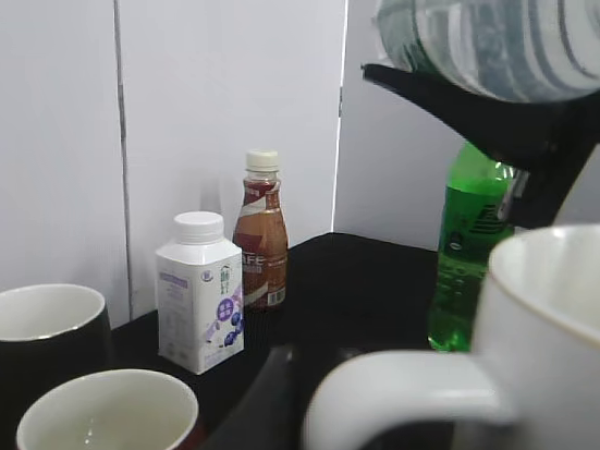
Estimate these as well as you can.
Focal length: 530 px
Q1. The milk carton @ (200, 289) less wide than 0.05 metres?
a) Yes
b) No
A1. b

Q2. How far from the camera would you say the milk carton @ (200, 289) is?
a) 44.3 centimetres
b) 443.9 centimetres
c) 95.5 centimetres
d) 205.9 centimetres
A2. a

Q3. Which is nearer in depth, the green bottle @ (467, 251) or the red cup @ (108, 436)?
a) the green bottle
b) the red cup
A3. b

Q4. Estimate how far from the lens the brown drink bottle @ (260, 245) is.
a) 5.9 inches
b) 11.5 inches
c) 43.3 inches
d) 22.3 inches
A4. d

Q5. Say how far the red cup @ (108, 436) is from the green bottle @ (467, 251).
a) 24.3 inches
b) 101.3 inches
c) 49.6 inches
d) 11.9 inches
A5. d

